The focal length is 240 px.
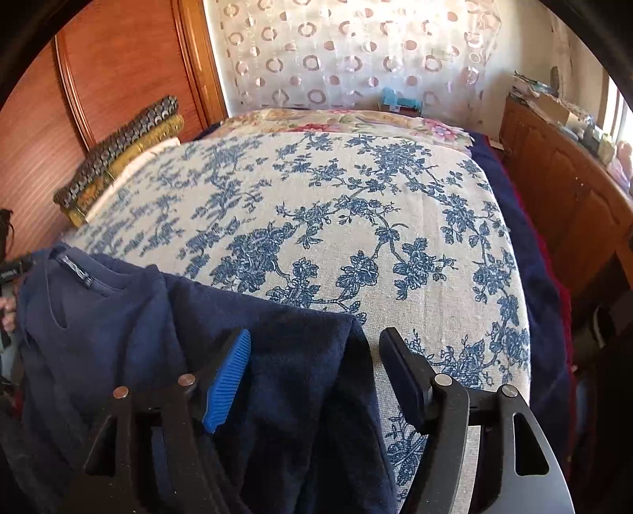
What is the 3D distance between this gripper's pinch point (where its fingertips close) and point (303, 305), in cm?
2.4

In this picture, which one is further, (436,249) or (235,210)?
(235,210)

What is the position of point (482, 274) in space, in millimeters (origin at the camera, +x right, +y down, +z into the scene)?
(111, 2, 143)

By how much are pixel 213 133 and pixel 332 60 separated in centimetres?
110.9

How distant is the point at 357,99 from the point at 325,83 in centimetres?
28.3

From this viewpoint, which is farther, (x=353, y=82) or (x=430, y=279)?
(x=353, y=82)

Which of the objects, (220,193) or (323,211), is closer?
(323,211)

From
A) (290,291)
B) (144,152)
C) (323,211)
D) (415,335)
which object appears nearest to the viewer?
(415,335)

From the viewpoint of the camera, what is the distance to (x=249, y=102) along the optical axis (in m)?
1.832

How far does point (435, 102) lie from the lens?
4.549 ft

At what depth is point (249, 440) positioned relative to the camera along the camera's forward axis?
0.309 ft

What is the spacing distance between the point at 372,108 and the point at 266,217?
1.926 meters

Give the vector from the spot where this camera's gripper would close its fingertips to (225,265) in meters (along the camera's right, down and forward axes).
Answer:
(-0.064, -0.042, 0.042)

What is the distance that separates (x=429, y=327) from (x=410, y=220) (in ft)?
0.285

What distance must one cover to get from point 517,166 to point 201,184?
183.8 cm

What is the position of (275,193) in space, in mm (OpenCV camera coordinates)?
(-36, -70, 216)

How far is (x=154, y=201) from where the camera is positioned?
0.833 feet

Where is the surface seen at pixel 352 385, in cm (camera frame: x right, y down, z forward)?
(1.6, 5.0, 10.4)

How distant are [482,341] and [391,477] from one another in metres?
0.087

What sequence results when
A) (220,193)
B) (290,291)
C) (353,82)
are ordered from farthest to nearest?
(353,82), (220,193), (290,291)

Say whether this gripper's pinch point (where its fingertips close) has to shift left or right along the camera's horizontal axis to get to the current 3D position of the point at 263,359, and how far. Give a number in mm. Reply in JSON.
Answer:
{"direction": "left", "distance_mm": 26}

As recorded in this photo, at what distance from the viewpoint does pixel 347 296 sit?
0.144 meters

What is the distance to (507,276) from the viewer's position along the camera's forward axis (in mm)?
141

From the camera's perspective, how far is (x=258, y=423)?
0.324 feet

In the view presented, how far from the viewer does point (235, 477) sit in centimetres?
8.1

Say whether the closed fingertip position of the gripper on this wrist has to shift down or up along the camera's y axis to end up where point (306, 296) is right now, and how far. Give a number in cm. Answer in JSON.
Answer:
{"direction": "up", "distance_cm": 2.3}

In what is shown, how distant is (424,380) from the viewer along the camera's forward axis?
0.240 feet
